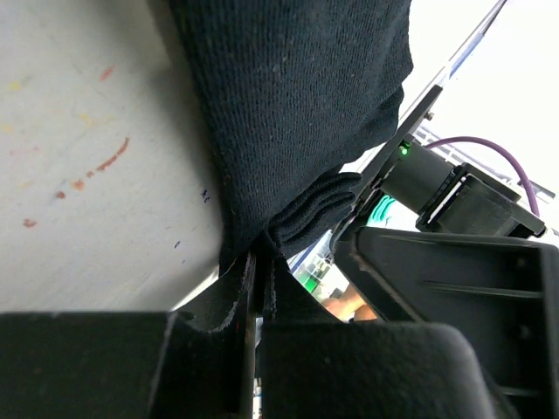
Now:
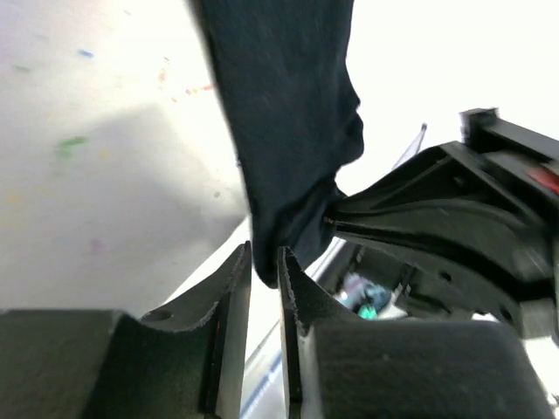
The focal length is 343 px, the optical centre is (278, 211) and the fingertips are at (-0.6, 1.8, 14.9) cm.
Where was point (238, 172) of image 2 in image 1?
[208, 206]
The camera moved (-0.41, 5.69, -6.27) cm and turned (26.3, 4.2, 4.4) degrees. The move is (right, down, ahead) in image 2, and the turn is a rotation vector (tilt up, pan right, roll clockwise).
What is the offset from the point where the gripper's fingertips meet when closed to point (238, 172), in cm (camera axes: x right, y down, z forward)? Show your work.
Same point in image 1: (208, 206)
Lens distortion: small
With the camera's turn undone = (208, 206) rotated by (-26.3, -4.2, -4.4) degrees = (178, 383)
Disparity in y = 383 - 172 = 211 px
Pixels from centre = 383 - 211 = 172 px
Depth = (focal length · move down - pixels from centre · move ahead) / disparity = (343 · 5.69 - 172 · (-6.27)) / 211 = (1951.67 - (-1078.44)) / 211 = 3030.11 / 211 = 14.4 cm
Right of the camera = (x - centre x) · depth / focal length = (238 - 278) · 14.4 / 343 = -1.7 cm
Down from the camera = (y - centre y) · depth / focal length = (172 - 211) · 14.4 / 343 = -1.6 cm
From the fingertips = (right, down, depth) - fingertips = (-1.7, -1.6, 14.4) - (-0.6, 1.8, 14.9) = (-1.1, -3.4, -0.5) cm
Would closing now pinch that exact spot? no
